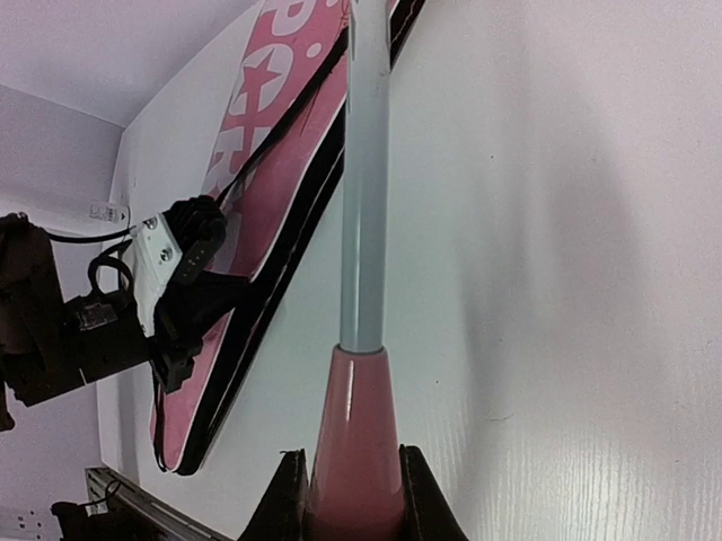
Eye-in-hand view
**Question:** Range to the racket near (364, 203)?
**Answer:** Maybe 66 millimetres.

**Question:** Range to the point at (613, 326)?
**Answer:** Maybe 177 millimetres.

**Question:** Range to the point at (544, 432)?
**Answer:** Maybe 190 millimetres.

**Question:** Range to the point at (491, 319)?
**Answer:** Maybe 221 millimetres.

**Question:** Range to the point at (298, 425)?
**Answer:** Maybe 297 millimetres.

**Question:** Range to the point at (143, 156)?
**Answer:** Maybe 612 millimetres.

